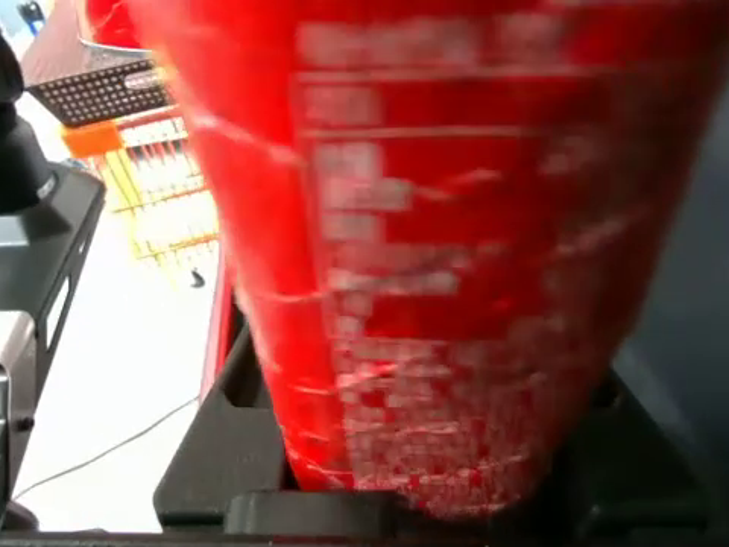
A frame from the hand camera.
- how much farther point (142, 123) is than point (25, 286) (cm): 32.5
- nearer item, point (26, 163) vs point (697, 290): point (697, 290)
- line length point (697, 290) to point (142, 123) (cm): 73.0
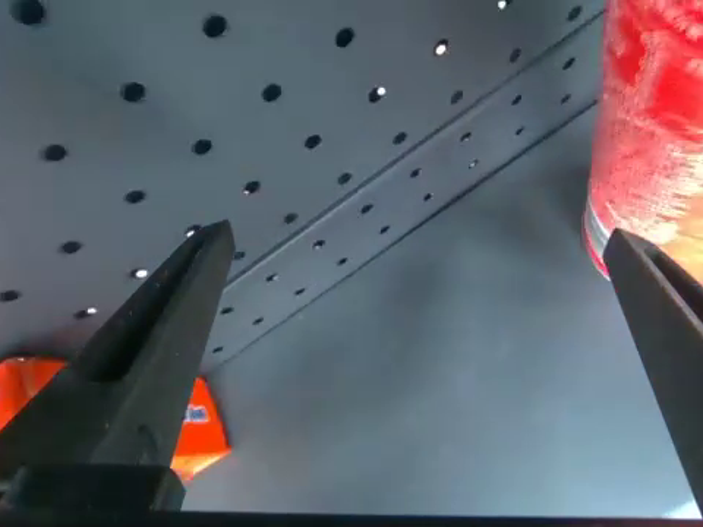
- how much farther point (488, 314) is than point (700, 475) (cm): 12.5
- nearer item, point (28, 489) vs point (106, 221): point (28, 489)
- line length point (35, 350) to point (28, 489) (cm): 13.0
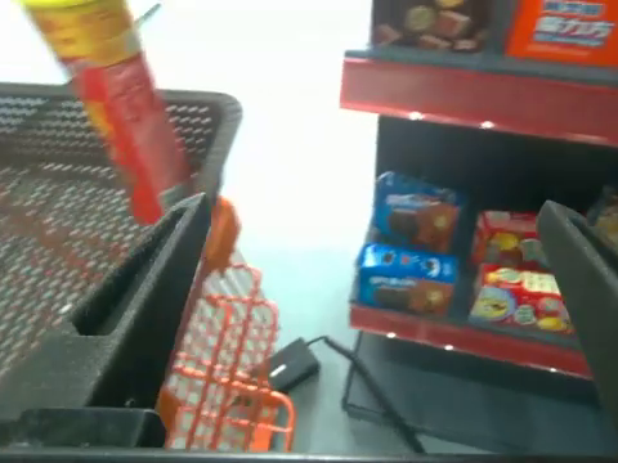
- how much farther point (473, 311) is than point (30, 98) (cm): 17.6
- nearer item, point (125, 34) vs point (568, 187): point (125, 34)
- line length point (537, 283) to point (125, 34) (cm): 54.1
